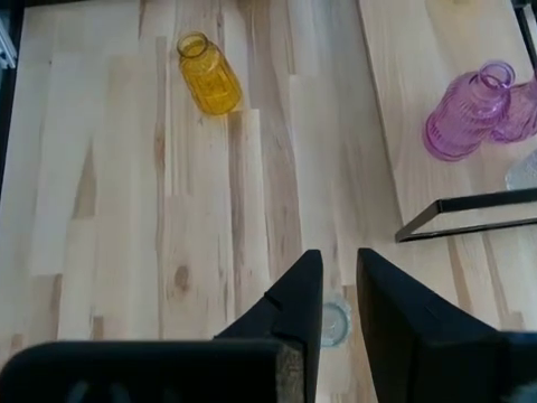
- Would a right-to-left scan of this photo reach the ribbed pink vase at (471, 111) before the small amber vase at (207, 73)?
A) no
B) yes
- B
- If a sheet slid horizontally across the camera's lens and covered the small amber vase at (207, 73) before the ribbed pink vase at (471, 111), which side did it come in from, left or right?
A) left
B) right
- A
